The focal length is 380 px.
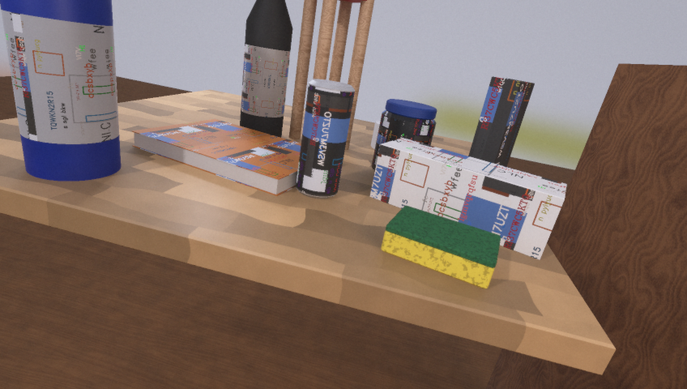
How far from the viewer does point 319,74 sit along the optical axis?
605 mm

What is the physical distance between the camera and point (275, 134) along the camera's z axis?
0.674 metres

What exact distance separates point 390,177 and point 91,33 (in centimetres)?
34.3

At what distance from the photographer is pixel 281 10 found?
60.2 centimetres

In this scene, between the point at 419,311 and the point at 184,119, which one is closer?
the point at 419,311

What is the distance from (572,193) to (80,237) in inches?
73.72

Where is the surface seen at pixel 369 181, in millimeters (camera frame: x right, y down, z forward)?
(37, -19, 549)

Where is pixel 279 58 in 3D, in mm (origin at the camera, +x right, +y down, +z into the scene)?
(-104, -222, 621)

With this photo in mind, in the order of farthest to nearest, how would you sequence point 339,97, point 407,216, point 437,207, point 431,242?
point 437,207
point 339,97
point 407,216
point 431,242

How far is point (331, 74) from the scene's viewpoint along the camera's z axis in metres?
0.694

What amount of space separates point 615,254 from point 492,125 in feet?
1.312

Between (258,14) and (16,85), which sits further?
(258,14)

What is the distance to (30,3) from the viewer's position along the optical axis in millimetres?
329

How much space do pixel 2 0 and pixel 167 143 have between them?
203mm

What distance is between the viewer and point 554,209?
1.252 feet

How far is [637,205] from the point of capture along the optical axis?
2.195 ft

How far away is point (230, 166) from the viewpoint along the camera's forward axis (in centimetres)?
46.3
